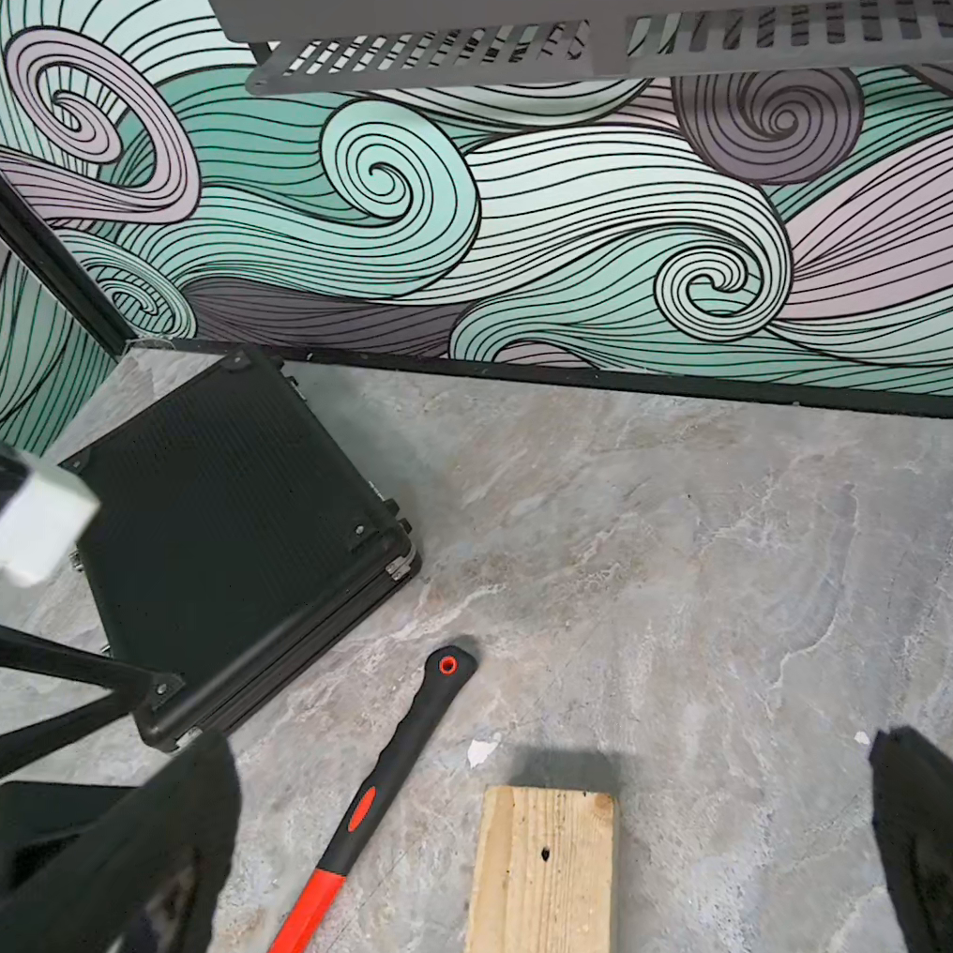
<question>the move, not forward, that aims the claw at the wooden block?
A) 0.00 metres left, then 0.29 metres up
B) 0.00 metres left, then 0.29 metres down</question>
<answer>B) 0.00 metres left, then 0.29 metres down</answer>
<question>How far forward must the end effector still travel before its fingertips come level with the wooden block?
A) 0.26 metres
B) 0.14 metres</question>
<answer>B) 0.14 metres</answer>
